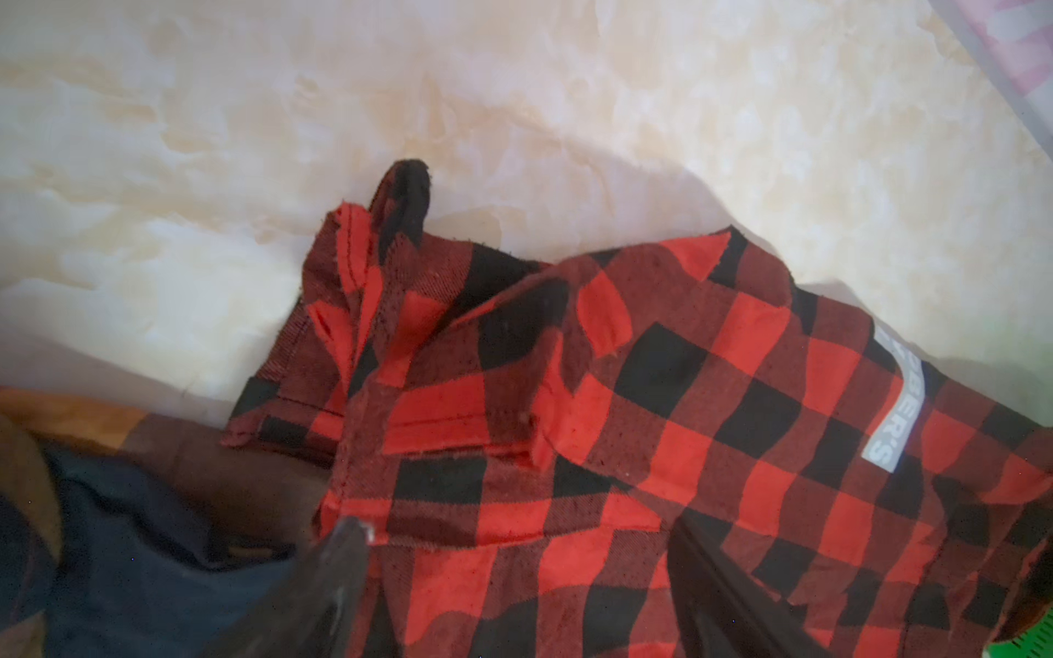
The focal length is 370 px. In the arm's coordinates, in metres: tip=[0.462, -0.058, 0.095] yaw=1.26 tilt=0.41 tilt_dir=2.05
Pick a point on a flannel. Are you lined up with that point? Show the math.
Flannel: pixel (568, 471)
Spot straight below the gripper: (456, 413)
Offset right in the picture: about 0.052 m
Offset up in the picture: about -0.030 m
Picture right, in the arm's axes = (cos(yaw), sin(yaw)) = (cos(1.26), sin(1.26)) = (0.306, 0.952)
Picture up, in the arm's axes = (-sin(yaw), cos(yaw)) = (-0.952, 0.306)
Move = offset right * picture right + offset up * picture up = 0.052 * (0.306, 0.952) + (-0.030) * (-0.952, 0.306) = (0.044, 0.040) m
Goal = tip + move = (0.462, -0.058) + (0.044, 0.040) = (0.506, -0.018) m
Length of the move = sqrt(0.044^2 + 0.040^2) = 0.059 m
Lined up (within 0.02 m)? 0.059 >= 0.02, so no
